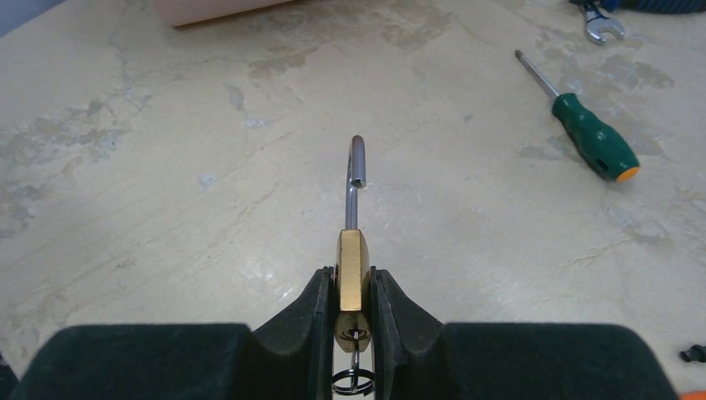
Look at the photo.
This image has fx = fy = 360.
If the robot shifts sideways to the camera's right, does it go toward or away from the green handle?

toward

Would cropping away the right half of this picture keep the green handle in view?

no

